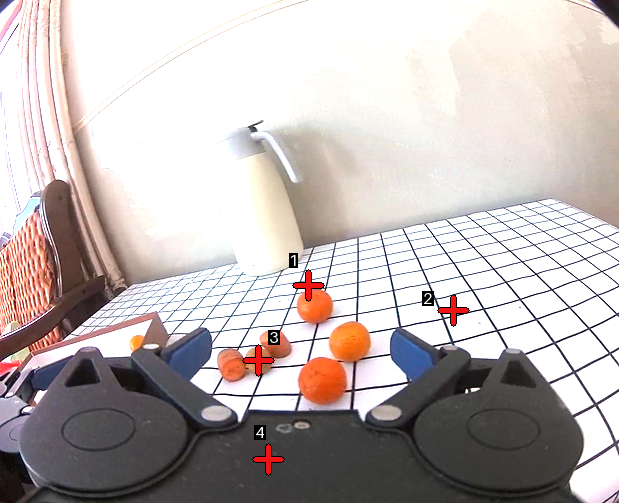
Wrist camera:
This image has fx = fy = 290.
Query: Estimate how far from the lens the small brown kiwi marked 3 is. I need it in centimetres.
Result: It's 27.0 centimetres away.
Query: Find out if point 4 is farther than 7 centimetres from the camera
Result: no
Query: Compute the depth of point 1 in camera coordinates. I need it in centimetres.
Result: The depth is 44.5 centimetres.
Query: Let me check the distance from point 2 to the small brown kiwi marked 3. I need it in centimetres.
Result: 21.1 centimetres or so.
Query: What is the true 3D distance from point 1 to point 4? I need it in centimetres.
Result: Around 40.1 centimetres, point to point.
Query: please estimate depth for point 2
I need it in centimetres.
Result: 27.9 centimetres, roughly.
